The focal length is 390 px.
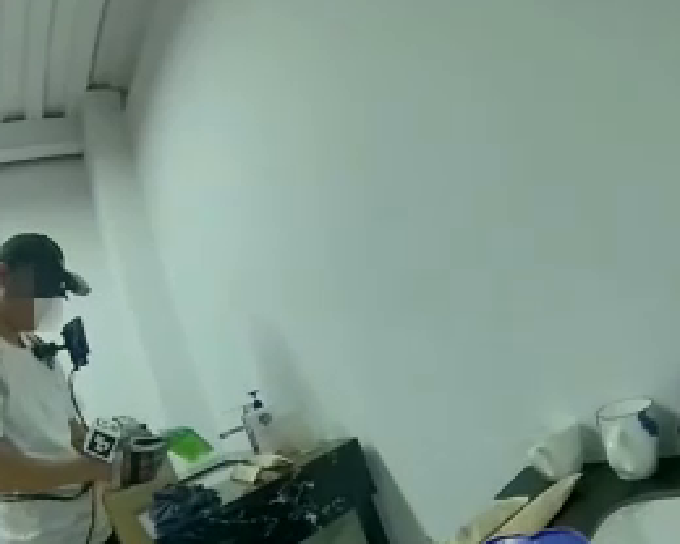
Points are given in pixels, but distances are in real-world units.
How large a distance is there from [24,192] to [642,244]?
2.641 metres

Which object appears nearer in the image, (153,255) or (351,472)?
(351,472)

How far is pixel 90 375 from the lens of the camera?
5.723ft

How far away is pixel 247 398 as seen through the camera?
3.795ft

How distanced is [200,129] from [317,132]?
2.183 ft

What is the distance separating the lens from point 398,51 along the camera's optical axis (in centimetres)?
69.0

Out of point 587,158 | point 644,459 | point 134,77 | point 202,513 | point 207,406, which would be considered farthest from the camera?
point 134,77

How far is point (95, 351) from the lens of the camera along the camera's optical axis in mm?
1802

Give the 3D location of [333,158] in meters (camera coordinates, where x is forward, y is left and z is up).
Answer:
(0.855, 0.015, 0.241)

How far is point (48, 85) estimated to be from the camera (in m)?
1.890

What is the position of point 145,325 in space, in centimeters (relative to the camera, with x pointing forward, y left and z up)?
(173.3, 90.3, -21.3)

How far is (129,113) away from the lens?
2.058 m

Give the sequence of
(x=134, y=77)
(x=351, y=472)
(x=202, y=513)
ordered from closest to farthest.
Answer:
(x=202, y=513) < (x=351, y=472) < (x=134, y=77)

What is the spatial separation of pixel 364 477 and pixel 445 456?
24.7 cm

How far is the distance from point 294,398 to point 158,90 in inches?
56.73

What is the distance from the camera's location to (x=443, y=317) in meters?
0.673

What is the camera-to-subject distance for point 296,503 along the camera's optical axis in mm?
718

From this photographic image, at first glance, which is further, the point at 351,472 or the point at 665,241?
the point at 351,472

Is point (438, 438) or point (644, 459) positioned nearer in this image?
point (644, 459)

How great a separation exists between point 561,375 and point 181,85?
155.9 cm

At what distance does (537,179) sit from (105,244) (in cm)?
201.7

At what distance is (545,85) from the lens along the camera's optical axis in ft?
1.648

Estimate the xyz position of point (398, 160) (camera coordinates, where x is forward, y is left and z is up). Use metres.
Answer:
(0.720, -0.103, 0.201)
